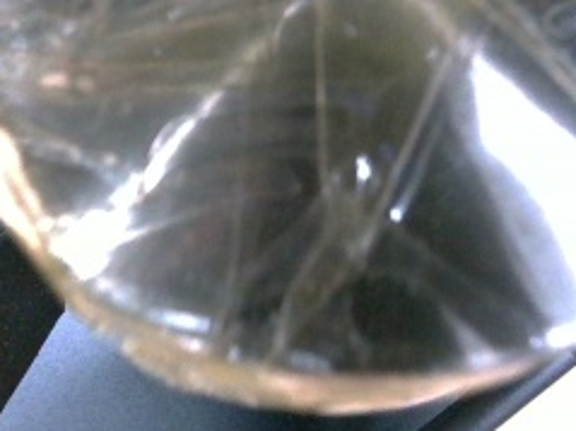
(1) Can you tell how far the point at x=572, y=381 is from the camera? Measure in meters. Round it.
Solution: 0.14 m.
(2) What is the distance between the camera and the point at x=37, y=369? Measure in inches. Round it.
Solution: 5 in.
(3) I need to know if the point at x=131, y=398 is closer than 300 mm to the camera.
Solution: Yes.
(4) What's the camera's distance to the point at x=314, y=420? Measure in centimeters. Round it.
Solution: 13 cm.
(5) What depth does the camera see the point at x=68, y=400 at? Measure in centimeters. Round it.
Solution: 13 cm.
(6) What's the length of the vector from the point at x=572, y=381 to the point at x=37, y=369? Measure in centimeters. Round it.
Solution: 14 cm.
